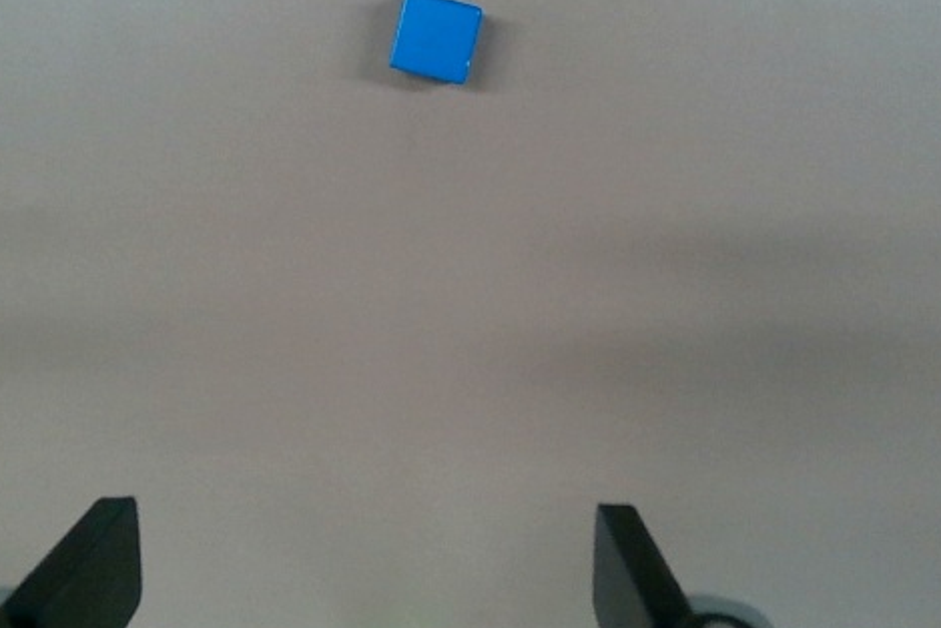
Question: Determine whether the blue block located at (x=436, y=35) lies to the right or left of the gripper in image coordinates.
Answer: right

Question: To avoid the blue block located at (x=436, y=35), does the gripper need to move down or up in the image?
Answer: down

